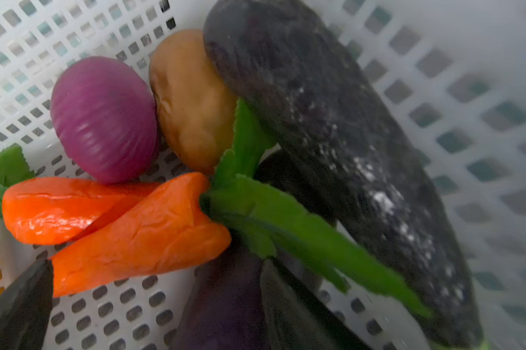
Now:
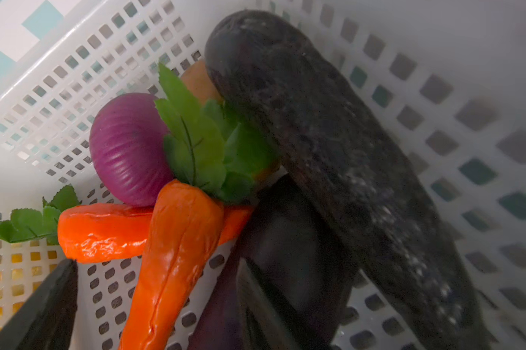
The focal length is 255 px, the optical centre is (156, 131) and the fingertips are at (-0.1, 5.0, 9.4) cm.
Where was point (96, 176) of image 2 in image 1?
[52, 149]
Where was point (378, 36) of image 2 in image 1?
[385, 9]
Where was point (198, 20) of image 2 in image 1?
out of view
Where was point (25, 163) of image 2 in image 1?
out of view
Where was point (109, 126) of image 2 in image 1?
[77, 89]
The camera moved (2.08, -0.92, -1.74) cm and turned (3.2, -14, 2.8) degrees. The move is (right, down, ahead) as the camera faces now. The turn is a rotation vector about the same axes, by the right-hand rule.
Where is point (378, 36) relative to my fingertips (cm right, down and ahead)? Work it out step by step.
In image 1: (385, 9)
Lens distortion: small
Corrected for the turn = (385, 9) rotated by (-3.2, 14, -2.8) degrees = (512, -25)
Parallax in x = 512 - 378 = 134 px
Pixels from centre = 512 - 156 = 356 px
Depth = (focal length * move right - pixels from centre * move ahead) / parallax = (255 * 2.08 - 356 * (-1.74)) / 134 = (530.4 - (-619.44)) / 134 = 1149.84 / 134 = 8.6 cm
Right of the camera ≈ 7.5 cm
Down from the camera ≈ -3.0 cm
Offset = (right, down, depth) - fingertips = (7.5, -3.0, 8.6) - (-0.1, 5.0, 9.4) = (7.6, -8.0, -0.8) cm
Between the fingers? no
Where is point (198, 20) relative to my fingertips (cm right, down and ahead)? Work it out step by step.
In image 1: out of view, so can't triangulate
Depth by eye ≈ 17.8 cm
Right of the camera ≈ 2.9 cm
Down from the camera ≈ -7.3 cm
Offset = (right, down, depth) - fingertips = (2.9, -7.3, 17.8) - (-0.1, 5.0, 9.4) = (3.0, -12.3, 8.4) cm
Between the fingers? no
